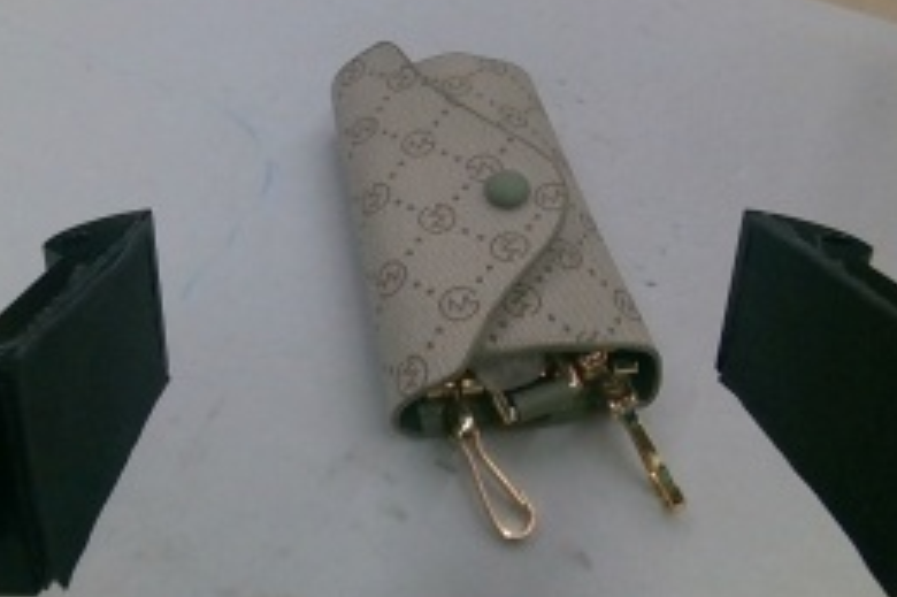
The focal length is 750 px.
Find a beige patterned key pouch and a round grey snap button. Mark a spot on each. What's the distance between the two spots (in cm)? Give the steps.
Beige patterned key pouch: pixel (515, 346), depth ≈ 15.4 cm
Round grey snap button: pixel (505, 188), depth ≈ 17.0 cm
Difference in the image plane ≈ 3.4 cm
Depth difference = 17.0 - 15.4 = 1.6 cm
Total distance = √(difference in the image plane² + depth difference²) = √(3.4² + 1.6²) = 3.8 cm
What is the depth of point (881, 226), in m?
0.23
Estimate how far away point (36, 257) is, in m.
0.19
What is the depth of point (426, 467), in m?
0.16
